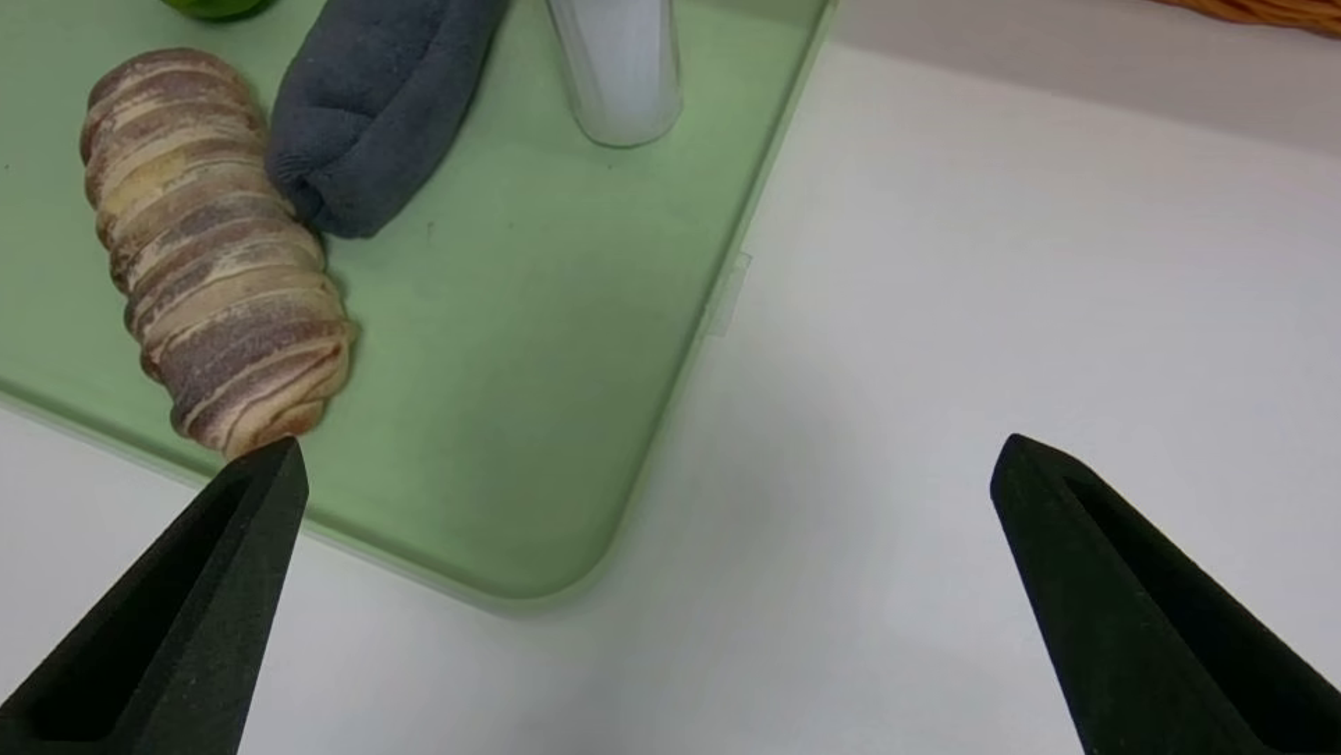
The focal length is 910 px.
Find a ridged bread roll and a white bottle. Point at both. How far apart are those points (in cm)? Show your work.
Ridged bread roll: at (242, 329), depth: about 28.3 cm
White bottle: at (620, 43), depth: about 26.5 cm
Offset in the image plane: about 14.3 cm
Depth offset = 28.3 - 26.5 = 1.8 cm
Total distance = sqrt(offset in the image plane^2 + depth offset^2) = sqrt(14.3^2 + 1.8^2) = 14.4 cm
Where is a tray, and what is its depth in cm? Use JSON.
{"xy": [534, 284], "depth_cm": 31.4}
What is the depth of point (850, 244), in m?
0.30
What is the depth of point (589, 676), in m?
0.29
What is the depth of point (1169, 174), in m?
0.29
